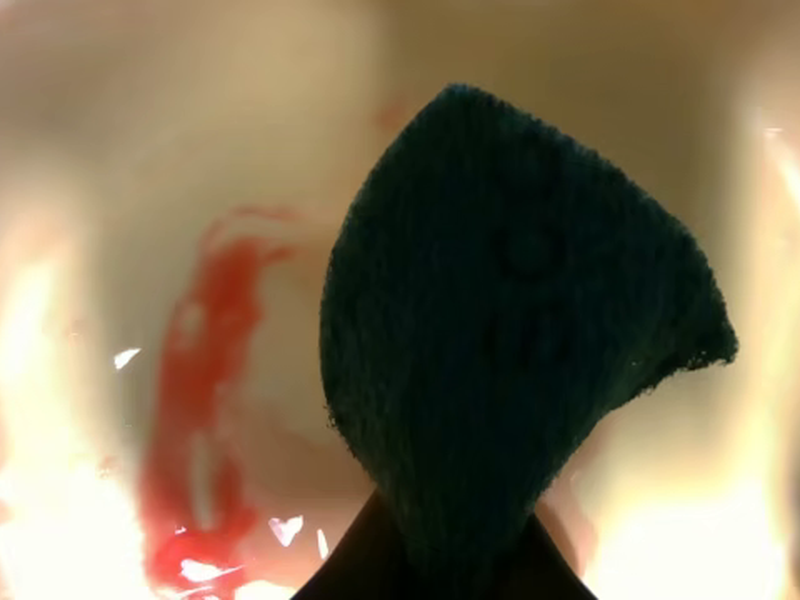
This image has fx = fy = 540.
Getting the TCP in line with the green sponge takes 0.011 m right and 0.043 m up.
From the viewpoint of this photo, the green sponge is 0.066 m away.
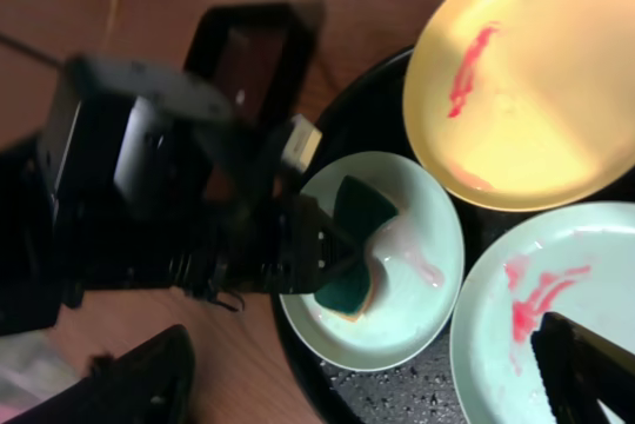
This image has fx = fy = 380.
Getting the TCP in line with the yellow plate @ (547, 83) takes 0.132 m right and 0.043 m up.
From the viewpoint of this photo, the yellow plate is 0.261 m away.
